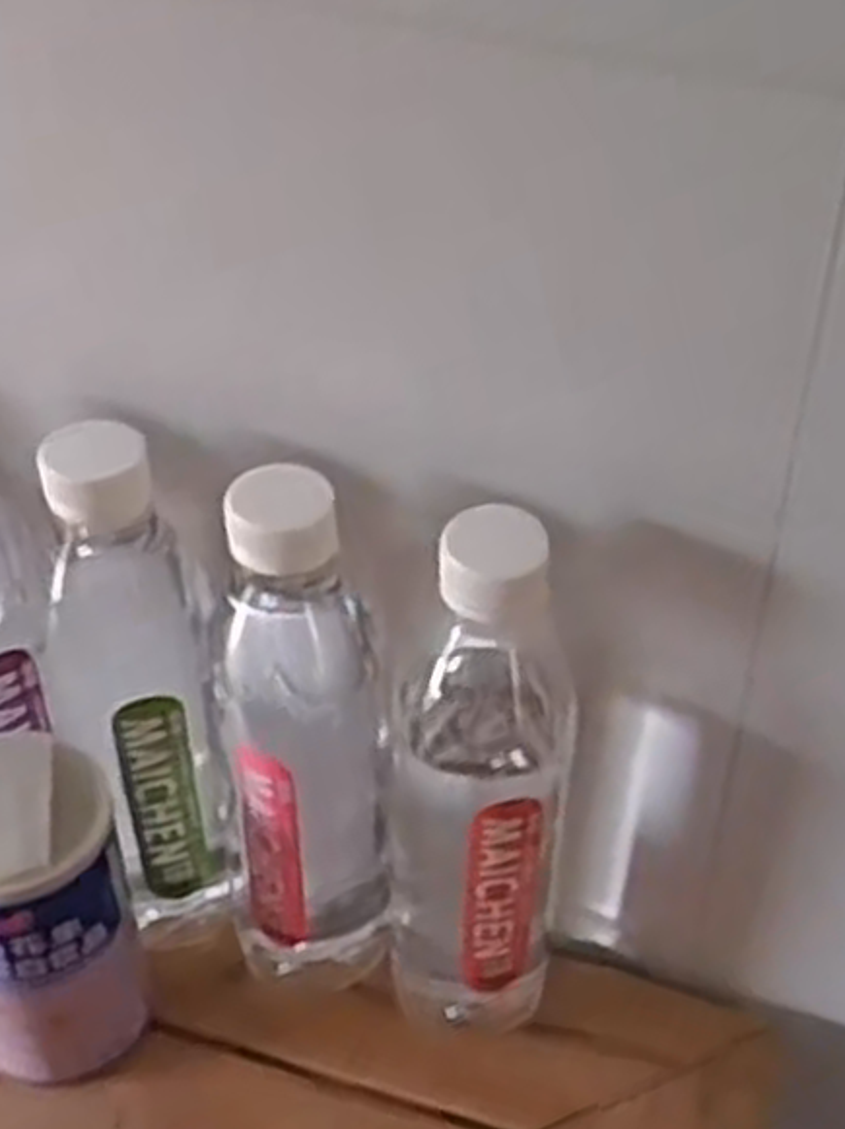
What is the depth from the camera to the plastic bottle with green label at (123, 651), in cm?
51.4
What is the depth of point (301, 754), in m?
0.481
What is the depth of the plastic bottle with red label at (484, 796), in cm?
50.3
